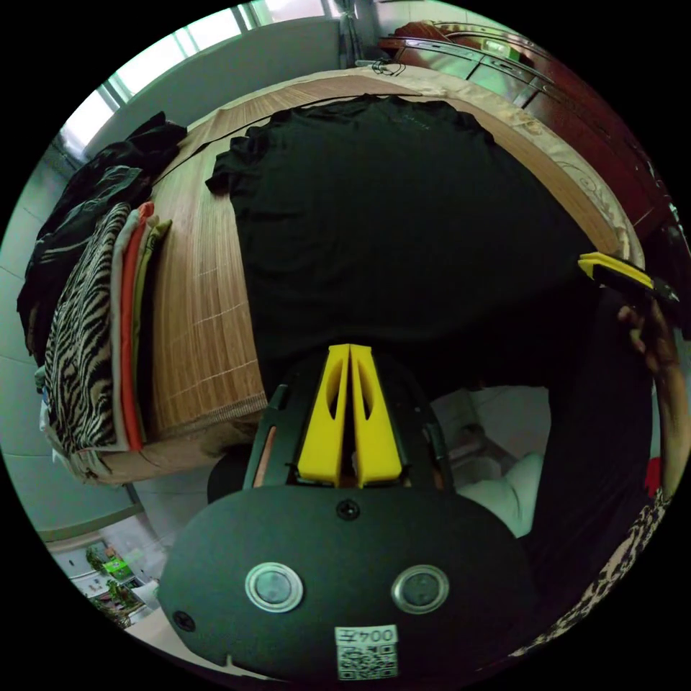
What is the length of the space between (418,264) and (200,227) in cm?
34.3

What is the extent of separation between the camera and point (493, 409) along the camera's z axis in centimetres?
68.3

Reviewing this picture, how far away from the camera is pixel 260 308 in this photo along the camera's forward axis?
0.20m

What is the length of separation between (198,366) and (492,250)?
37.4cm

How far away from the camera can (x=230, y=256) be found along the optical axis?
22.4 centimetres

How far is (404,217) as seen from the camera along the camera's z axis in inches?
8.03

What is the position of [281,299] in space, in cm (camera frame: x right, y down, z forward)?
(-7.2, -5.5, 20.2)

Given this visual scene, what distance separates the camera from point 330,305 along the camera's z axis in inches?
7.72

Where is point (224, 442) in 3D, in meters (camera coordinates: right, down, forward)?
(-0.154, 0.111, 0.207)

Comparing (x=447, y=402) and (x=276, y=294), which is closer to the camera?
(x=276, y=294)

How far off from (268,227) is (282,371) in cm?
18.4

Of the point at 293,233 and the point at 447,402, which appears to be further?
the point at 447,402

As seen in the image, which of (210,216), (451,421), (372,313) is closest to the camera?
(372,313)

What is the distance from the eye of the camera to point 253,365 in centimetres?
19.4

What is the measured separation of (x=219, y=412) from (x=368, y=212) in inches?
11.20

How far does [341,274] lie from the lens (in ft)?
0.66

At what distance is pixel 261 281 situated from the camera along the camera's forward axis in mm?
208

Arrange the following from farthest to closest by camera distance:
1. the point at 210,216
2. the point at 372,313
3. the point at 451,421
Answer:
the point at 451,421, the point at 210,216, the point at 372,313

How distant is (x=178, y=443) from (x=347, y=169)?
0.46m

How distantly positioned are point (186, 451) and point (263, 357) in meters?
0.20

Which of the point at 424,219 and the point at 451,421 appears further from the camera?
the point at 451,421

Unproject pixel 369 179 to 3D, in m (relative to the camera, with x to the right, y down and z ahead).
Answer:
(0.027, -0.238, 0.219)

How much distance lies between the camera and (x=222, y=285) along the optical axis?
0.708ft
